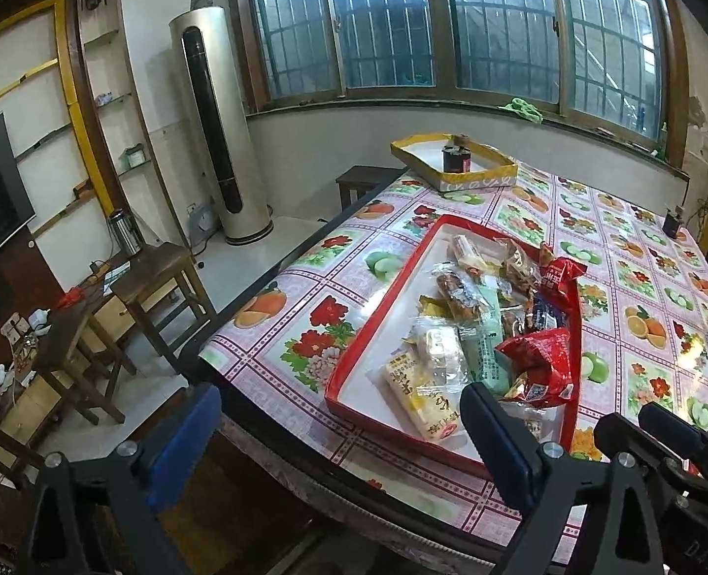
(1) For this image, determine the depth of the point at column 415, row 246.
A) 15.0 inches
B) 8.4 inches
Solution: A
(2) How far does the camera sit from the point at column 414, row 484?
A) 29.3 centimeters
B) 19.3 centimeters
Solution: B
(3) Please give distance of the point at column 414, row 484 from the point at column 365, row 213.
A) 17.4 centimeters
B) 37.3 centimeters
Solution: B
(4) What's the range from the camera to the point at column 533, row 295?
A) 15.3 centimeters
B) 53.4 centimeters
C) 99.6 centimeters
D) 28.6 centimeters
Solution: D
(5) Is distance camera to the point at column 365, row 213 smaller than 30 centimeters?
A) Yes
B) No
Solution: B
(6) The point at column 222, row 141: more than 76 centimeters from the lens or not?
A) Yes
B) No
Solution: A
